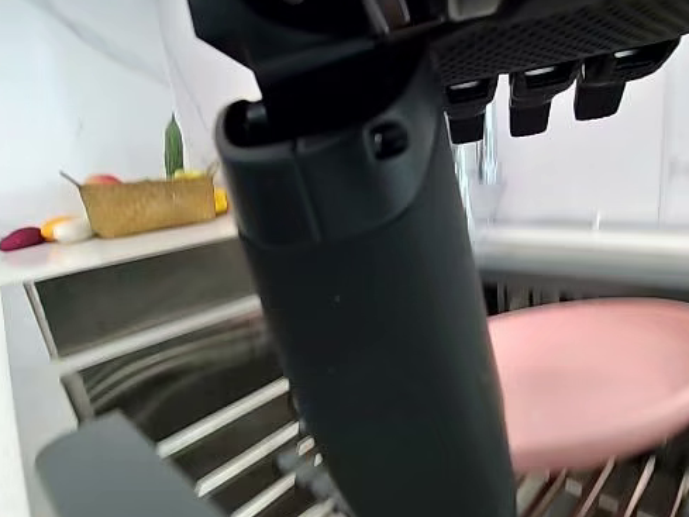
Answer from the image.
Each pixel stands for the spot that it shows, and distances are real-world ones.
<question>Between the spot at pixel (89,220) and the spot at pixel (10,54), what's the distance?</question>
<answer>44.1 centimetres</answer>
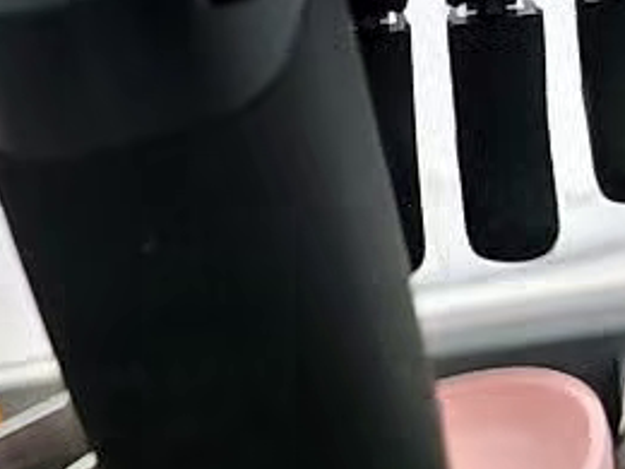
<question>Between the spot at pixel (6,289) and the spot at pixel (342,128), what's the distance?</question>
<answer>52.1 centimetres</answer>
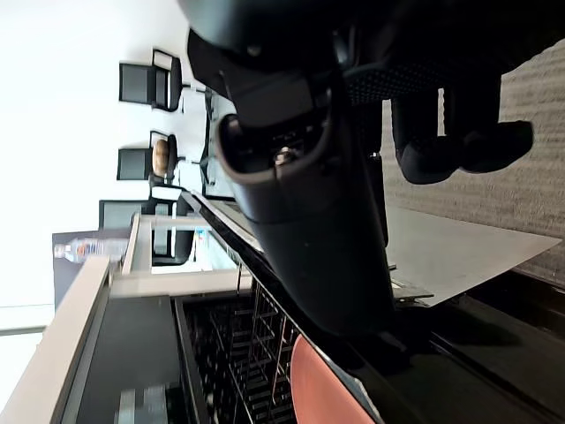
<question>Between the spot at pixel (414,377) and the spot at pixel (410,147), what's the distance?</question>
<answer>9.3 centimetres</answer>
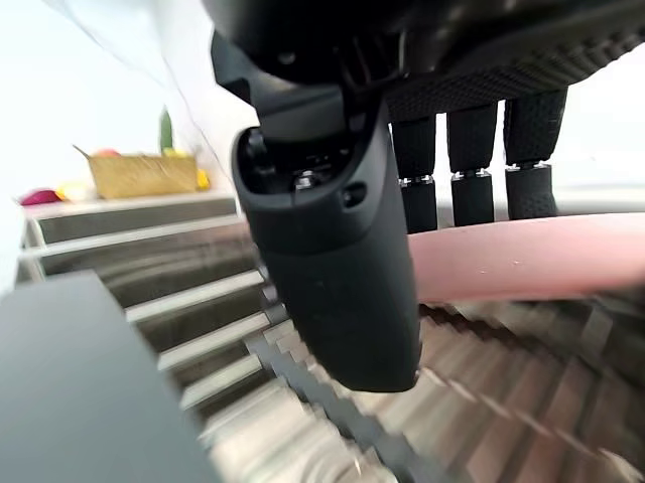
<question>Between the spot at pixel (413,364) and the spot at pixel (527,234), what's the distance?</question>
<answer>5.6 centimetres</answer>
